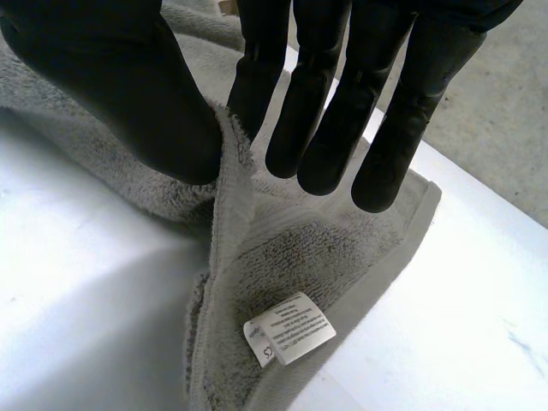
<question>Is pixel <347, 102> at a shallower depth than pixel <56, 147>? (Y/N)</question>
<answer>Y</answer>
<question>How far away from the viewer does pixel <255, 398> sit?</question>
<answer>14.1 cm</answer>
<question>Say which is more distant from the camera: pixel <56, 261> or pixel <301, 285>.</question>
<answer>pixel <301, 285></answer>
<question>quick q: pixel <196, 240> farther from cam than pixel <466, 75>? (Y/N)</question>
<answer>N</answer>
